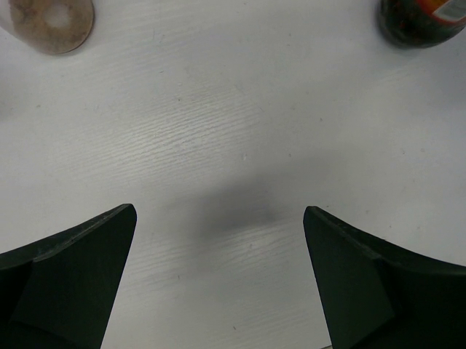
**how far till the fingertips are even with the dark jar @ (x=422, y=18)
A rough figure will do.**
13 centimetres

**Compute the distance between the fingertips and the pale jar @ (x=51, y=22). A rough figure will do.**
19 centimetres

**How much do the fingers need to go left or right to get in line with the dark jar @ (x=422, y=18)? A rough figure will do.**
right by 14 centimetres

